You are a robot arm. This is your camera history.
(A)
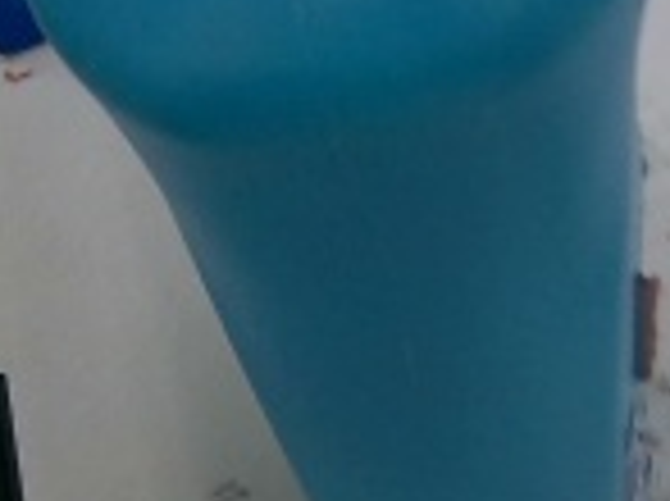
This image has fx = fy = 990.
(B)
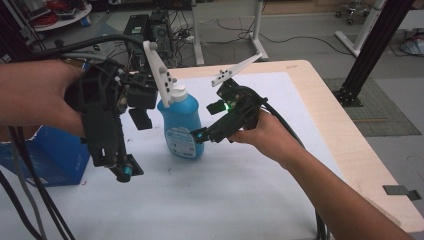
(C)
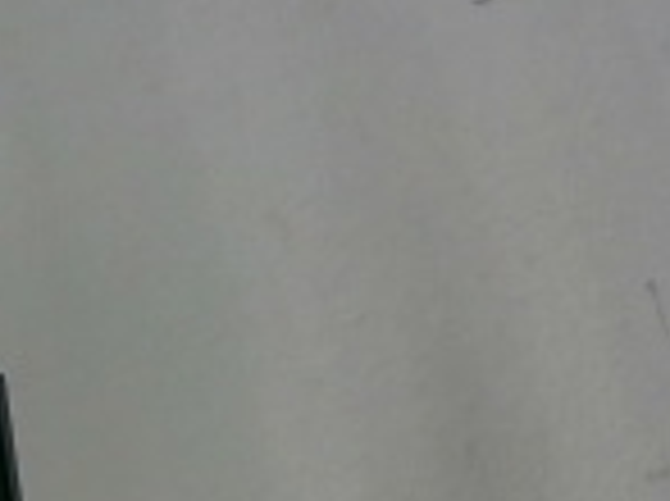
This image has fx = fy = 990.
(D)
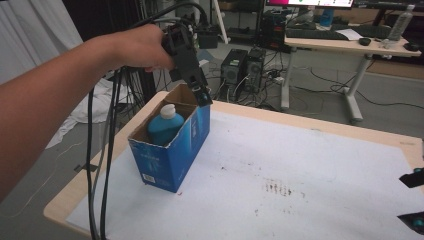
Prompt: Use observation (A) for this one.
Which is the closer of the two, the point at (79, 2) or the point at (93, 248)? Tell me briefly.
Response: Going with the point at (79, 2).

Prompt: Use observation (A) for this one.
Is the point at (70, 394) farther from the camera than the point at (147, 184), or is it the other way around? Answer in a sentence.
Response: The point at (147, 184) is farther.

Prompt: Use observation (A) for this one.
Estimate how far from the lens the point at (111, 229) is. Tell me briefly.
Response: 11.3 in or so.

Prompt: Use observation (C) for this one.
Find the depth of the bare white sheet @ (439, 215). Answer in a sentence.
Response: It's about 9.7 in away.

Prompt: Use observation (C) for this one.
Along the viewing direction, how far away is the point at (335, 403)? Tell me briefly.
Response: Roughly 9.4 in from the viewpoint.

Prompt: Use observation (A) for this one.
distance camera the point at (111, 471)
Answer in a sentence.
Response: It's roughly 9.2 in from the lens.

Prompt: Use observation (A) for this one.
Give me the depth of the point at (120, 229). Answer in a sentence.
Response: Its depth is about 11.3 in.

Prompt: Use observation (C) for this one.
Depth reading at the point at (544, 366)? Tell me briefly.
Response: About 9.3 in.

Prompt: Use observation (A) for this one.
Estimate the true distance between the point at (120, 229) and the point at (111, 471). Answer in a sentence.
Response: The distance is about 3.1 in.

